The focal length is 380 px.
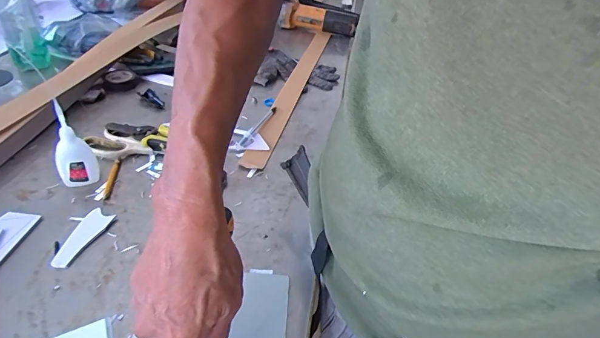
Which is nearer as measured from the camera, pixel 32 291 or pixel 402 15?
pixel 402 15

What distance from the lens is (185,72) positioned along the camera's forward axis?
0.288 meters

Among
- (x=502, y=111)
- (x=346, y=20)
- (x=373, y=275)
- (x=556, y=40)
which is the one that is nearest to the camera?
(x=556, y=40)

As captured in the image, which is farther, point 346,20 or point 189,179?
point 346,20

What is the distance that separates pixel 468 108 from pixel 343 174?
111 mm

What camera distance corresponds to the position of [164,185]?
263 mm

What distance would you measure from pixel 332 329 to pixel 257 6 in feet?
1.050

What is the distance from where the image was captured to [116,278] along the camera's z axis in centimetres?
38.8

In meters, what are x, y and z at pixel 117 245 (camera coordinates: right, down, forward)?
(-0.204, 0.085, 0.422)

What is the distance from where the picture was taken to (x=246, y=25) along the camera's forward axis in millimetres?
308

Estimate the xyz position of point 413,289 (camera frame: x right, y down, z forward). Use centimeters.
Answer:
(7.4, 7.8, 24.3)

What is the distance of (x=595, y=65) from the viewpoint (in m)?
0.129

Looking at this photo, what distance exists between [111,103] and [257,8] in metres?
0.455

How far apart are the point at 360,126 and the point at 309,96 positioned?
1.673 ft

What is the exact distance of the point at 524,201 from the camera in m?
0.182

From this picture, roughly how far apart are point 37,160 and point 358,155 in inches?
19.93

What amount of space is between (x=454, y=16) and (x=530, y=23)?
0.033 meters

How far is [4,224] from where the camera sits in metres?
0.428

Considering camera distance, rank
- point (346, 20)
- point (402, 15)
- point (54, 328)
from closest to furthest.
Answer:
point (402, 15) < point (54, 328) < point (346, 20)

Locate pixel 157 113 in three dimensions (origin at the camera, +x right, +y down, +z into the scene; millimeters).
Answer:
(-247, -96, 652)

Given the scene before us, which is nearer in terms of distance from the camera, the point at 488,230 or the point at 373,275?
the point at 488,230

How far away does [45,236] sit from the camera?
423mm

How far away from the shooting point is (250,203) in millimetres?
492
